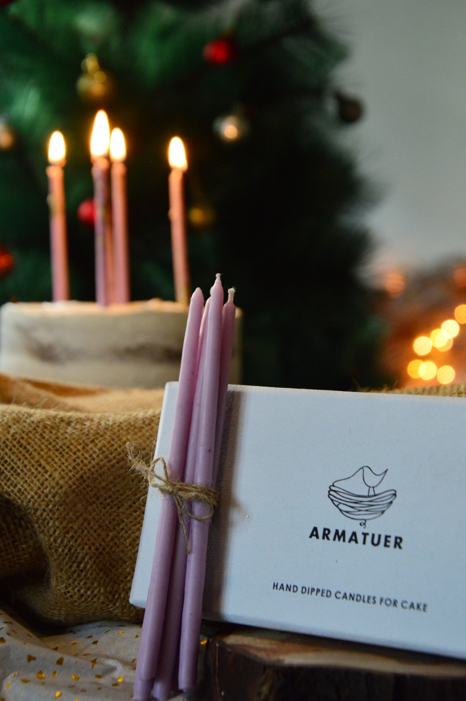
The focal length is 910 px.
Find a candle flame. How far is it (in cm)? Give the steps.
Pixel: (100, 134)
Endpoints: (98, 155), (102, 109)
Span in the image = sqrt((102 - 98)^2 + (155 - 109)^2) = 46 px
Real span ≈ 2.8 cm
Depth = focal length * real span / span in the image = 910 * 2.8 / 46 = 55.4 cm
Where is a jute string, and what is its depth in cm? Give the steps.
Pixel: (175, 489)
Endpoints: (126, 446), (210, 517)
Span in the image = sqrt((210 - 126)^2 + (517 - 446)^2) = 110 px
Real span ≈ 4.3 cm
Depth = focal length * real span / span in the image = 910 * 4.3 / 110 = 35.6 cm
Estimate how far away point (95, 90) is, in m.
0.714
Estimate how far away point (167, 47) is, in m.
0.767
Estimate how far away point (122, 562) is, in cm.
40.5
